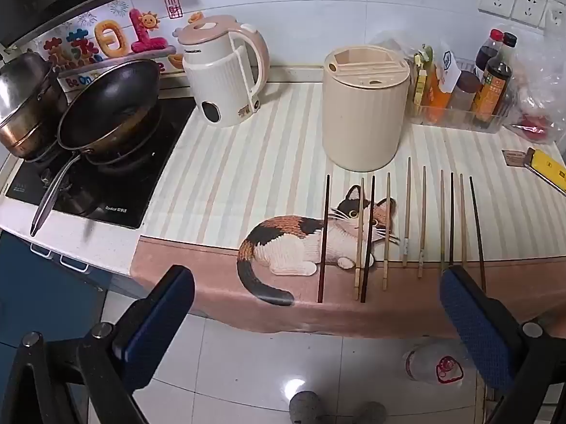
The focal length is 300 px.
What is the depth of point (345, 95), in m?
0.448
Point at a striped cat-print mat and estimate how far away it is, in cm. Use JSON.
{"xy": [236, 171], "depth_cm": 59.4}
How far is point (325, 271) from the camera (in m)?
0.471
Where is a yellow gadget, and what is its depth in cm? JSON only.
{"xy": [553, 171], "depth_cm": 53.4}
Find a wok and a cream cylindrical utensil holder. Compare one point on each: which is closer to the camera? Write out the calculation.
Wok: at (111, 109), depth ≈ 63.6 cm
Cream cylindrical utensil holder: at (365, 109), depth ≈ 45.2 cm
Comparison: 45.2 < 63.6
Closer: cream cylindrical utensil holder
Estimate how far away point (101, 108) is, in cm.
62.4
